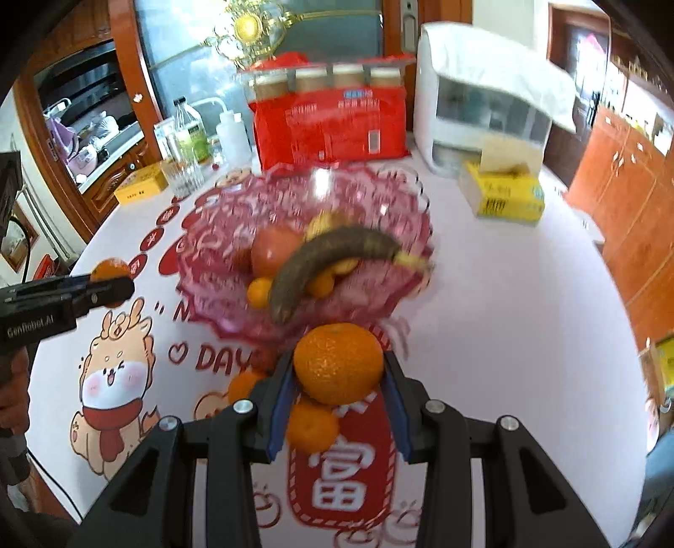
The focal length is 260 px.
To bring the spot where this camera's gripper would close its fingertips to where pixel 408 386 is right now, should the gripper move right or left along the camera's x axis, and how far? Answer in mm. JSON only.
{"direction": "right", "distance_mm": 26}

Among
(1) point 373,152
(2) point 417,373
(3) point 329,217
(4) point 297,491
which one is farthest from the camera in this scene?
(1) point 373,152

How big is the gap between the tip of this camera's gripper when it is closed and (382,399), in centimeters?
11.6

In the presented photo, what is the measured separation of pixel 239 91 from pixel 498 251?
0.653 meters

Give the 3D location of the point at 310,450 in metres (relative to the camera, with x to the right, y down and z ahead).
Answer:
(-0.022, 0.126, 0.174)

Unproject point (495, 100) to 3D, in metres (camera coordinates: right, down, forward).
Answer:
(0.264, -0.318, 0.281)

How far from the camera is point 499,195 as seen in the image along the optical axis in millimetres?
312

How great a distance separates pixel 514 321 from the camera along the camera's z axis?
249 mm

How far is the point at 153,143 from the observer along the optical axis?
513 mm

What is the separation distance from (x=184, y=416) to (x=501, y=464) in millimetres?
275

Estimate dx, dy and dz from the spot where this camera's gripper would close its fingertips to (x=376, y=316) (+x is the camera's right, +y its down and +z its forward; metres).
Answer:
(0.028, -0.017, 0.062)

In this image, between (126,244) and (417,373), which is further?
(126,244)

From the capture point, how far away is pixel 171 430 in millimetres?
60

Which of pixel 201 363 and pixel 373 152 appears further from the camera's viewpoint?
pixel 373 152

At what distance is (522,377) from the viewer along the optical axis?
0.692 ft

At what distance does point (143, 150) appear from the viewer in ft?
3.770

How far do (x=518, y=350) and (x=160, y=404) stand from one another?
404mm

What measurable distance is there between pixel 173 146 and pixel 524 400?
0.827m

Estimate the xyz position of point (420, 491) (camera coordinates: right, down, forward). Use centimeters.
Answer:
(7.2, 17.4, 16.4)

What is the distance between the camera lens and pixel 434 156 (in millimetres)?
395

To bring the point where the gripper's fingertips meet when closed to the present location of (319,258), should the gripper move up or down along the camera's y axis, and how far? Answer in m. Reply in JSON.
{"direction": "up", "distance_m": 0.065}

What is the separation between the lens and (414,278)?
8.08 inches

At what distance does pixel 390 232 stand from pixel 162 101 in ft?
2.386

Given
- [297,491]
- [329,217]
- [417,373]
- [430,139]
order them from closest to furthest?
[297,491], [417,373], [329,217], [430,139]

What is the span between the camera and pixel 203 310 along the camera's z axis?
0.674ft
